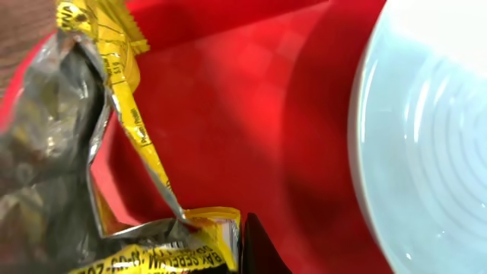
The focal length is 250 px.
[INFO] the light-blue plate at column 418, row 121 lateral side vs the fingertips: Right
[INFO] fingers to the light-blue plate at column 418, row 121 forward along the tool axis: 1in
